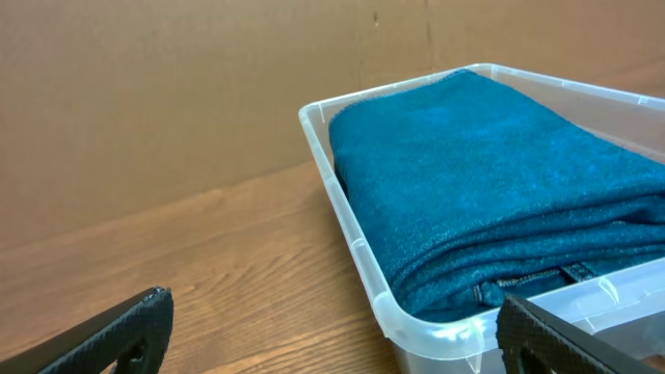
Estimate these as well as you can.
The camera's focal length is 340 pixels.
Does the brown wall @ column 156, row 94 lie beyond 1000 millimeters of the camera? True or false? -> false
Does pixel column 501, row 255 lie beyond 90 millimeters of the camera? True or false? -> true
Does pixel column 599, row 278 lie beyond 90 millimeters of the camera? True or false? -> true
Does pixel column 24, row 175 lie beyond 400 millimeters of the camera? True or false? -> true
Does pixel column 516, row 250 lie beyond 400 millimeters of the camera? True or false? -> false
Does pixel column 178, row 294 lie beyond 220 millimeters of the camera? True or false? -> true
